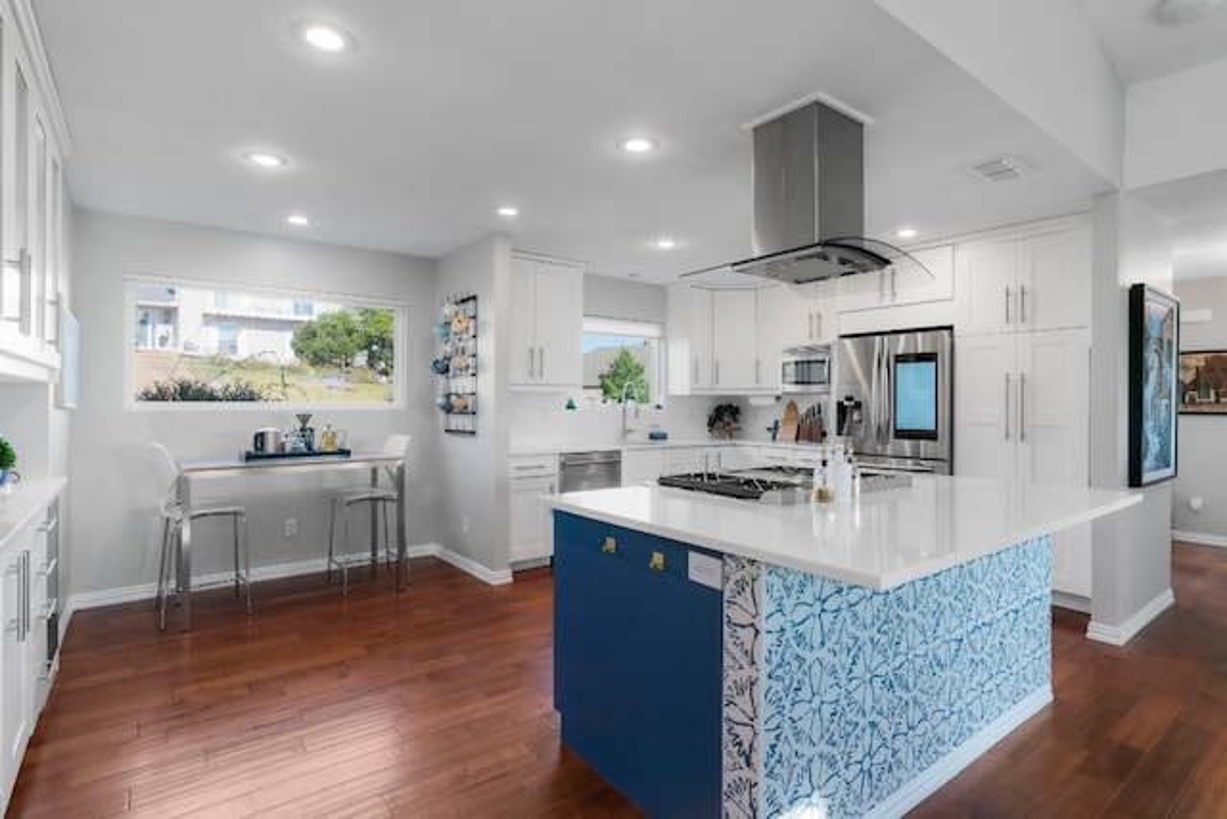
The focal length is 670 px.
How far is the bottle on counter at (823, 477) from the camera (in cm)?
237.1
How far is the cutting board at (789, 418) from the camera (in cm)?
600.0
